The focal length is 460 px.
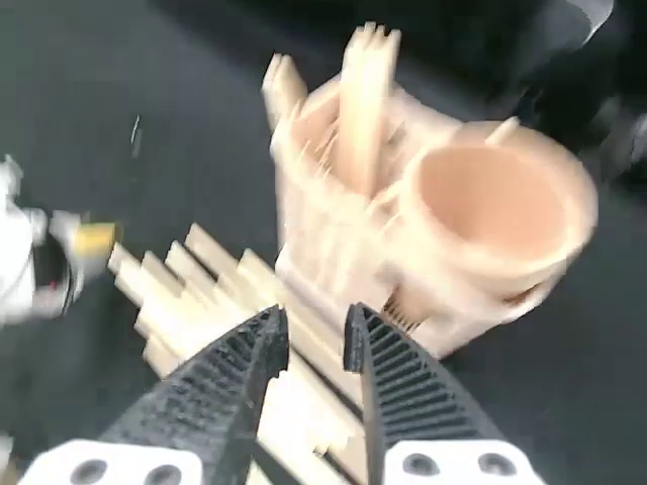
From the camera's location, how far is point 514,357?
0.34 meters

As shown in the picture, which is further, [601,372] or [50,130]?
[50,130]

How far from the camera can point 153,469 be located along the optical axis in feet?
0.23

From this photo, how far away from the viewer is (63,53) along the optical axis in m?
0.44

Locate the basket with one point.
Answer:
[344,254]

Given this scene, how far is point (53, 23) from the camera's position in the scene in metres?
0.45

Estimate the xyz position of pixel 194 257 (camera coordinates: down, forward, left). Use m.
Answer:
(0.017, 0.357, 0.096)

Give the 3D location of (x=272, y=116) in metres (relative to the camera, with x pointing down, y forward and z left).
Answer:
(-0.109, 0.421, 0.041)

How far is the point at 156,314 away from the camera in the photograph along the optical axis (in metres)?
0.34

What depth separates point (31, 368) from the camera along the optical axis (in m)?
0.32

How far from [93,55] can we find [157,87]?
7.4 centimetres

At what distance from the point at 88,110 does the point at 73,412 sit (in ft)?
0.84

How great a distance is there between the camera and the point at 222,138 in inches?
15.99

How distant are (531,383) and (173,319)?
0.26 meters

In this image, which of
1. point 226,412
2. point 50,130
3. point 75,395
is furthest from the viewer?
point 50,130

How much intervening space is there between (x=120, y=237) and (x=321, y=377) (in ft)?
0.62

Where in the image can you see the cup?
(494,202)

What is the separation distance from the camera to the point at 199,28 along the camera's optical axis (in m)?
0.46
